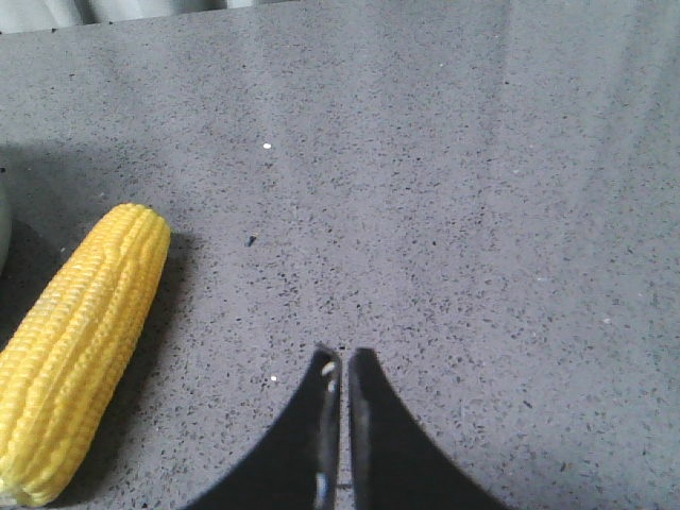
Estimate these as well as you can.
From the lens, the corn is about 22.4 centimeters away.
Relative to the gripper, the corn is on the left.
